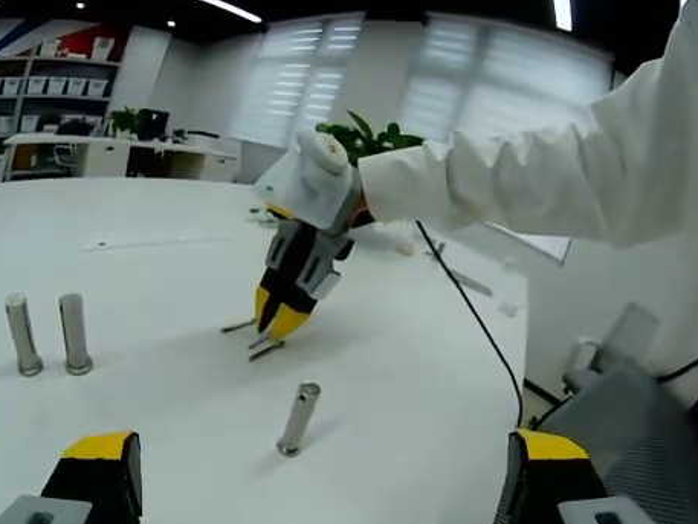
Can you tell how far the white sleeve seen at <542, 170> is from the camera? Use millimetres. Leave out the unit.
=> 248
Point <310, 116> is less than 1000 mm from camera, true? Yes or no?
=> No.
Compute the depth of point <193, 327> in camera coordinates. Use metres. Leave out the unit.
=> 0.299
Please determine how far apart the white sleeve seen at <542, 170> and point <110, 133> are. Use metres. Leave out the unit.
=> 3.572
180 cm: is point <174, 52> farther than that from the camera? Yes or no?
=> Yes.
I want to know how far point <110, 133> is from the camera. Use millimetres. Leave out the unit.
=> 2417
